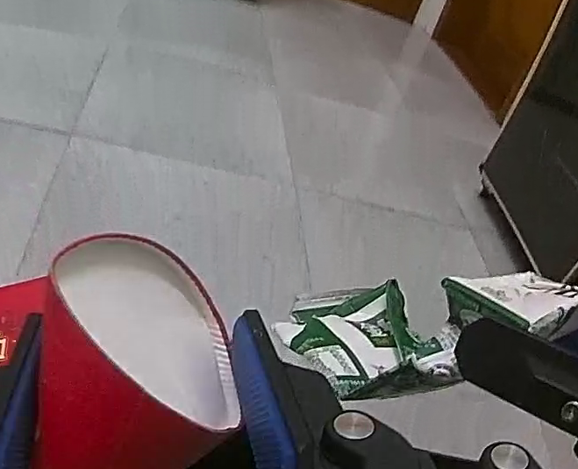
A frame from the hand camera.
The difference in camera distance, the spot at pixel (x=192, y=262) minus the spot at pixel (x=30, y=254), is 12 cm.
The difference in camera distance, the spot at pixel (x=460, y=57) minus the spot at pixel (x=34, y=17), is 108 cm.
The difference in camera distance, the spot at pixel (x=322, y=60) minus the tilted red cup at (x=106, y=404), is 168 cm.
The difference in camera distance, the spot at pixel (x=454, y=98) minus the spot at pixel (x=453, y=183), is 52 cm.
The distance from the spot at pixel (x=454, y=98) to the tilted red cup at (x=106, y=404) is 208 cm.
